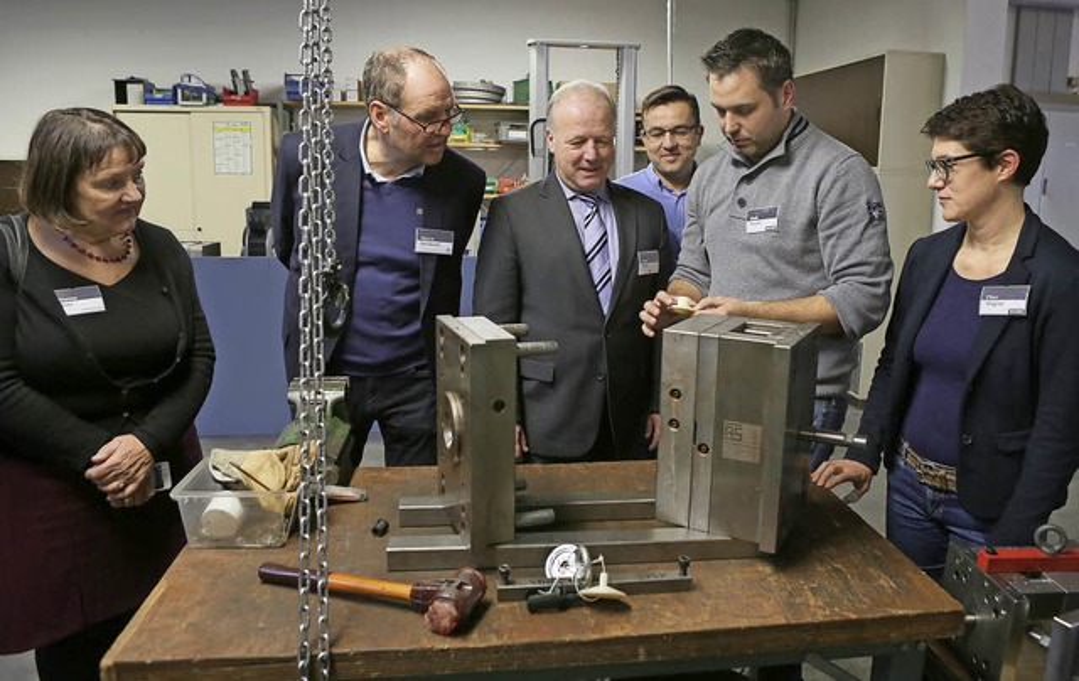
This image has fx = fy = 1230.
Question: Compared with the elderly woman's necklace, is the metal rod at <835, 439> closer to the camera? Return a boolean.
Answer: true

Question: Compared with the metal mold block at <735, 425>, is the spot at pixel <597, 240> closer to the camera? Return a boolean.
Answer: false

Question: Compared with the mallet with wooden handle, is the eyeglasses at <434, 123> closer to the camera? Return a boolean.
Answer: false

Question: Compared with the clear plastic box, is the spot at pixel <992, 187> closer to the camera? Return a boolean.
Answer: false

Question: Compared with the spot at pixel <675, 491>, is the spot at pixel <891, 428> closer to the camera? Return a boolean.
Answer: false

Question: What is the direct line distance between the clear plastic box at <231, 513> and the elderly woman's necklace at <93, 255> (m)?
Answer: 0.76 metres

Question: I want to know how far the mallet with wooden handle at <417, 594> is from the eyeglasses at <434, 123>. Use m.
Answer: 1.33 metres

